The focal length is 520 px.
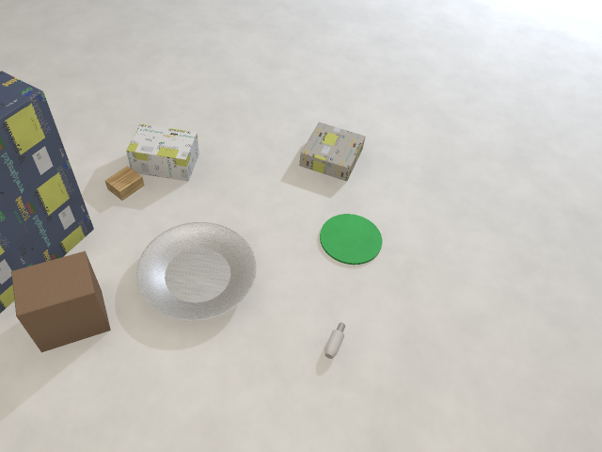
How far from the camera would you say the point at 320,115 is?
883 mm

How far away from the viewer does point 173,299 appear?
2.057ft

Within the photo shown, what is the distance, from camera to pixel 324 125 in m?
0.82

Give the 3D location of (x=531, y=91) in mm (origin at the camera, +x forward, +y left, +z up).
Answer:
(970, -422, 246)

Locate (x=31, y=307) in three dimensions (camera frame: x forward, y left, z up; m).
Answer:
(0.520, 0.277, -0.084)

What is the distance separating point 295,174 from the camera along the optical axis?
2.590ft

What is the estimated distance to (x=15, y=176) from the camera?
1.756 feet

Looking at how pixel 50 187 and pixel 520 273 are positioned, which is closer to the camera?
pixel 50 187

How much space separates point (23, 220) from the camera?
57.3 cm

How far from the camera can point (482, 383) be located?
60.0cm

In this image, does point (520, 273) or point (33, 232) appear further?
point (520, 273)

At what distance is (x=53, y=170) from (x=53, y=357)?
21.2 cm

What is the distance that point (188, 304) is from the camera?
62.5cm

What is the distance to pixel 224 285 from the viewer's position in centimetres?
65.0

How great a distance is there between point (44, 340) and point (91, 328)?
5.0cm

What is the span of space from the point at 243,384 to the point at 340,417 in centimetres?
11.1

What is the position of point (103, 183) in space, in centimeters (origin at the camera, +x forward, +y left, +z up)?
(74.9, 29.0, 6.3)

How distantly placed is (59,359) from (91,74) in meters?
0.55

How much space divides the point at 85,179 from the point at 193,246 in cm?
21.1

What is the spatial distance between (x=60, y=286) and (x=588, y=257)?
0.68m
